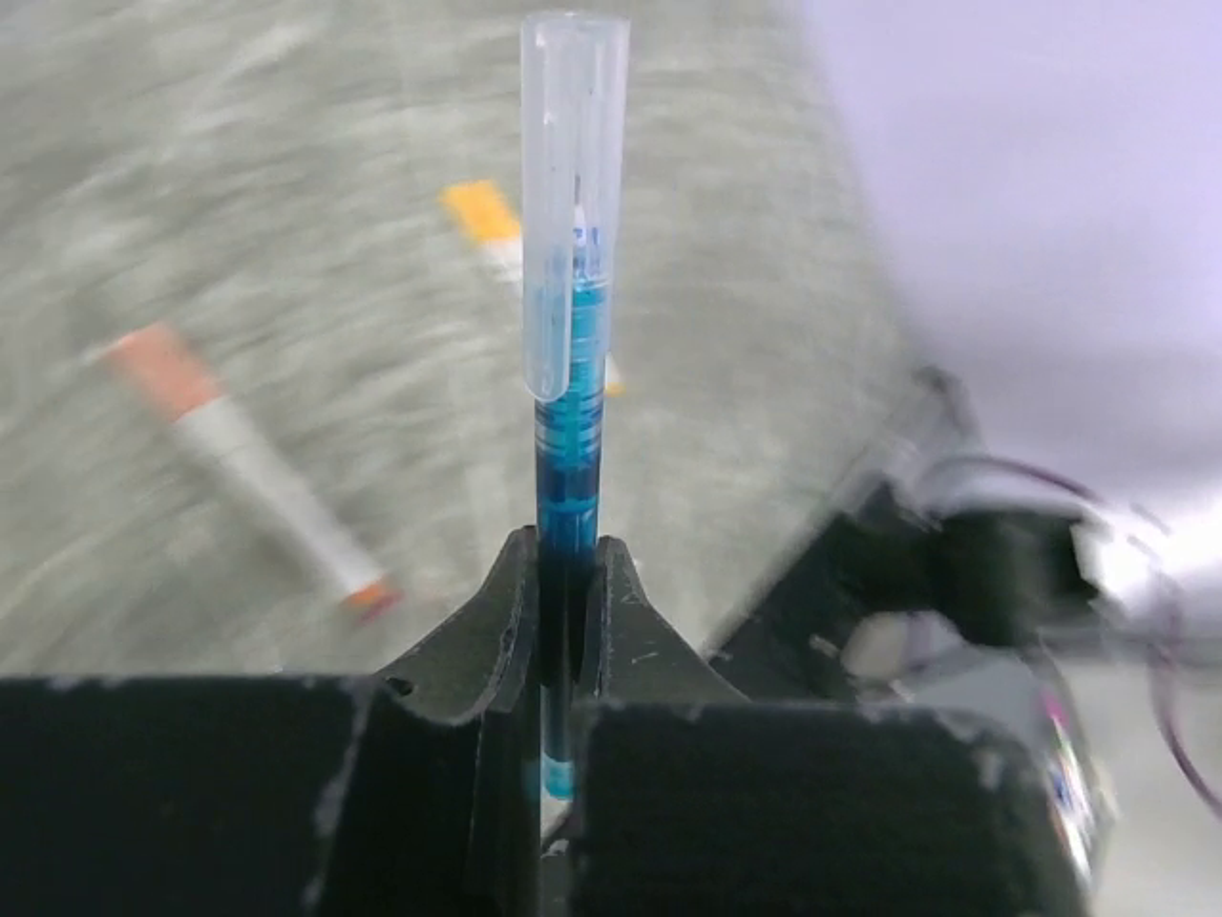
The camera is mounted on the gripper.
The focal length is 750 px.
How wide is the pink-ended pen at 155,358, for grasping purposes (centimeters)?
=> About 1.9 cm.
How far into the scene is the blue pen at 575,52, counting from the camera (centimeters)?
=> About 7.6 cm.
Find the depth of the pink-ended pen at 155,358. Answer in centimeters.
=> About 24.9 cm.
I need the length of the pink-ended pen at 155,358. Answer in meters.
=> About 0.131 m.
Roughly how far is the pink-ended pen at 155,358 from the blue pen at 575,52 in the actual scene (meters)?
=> About 0.228 m.
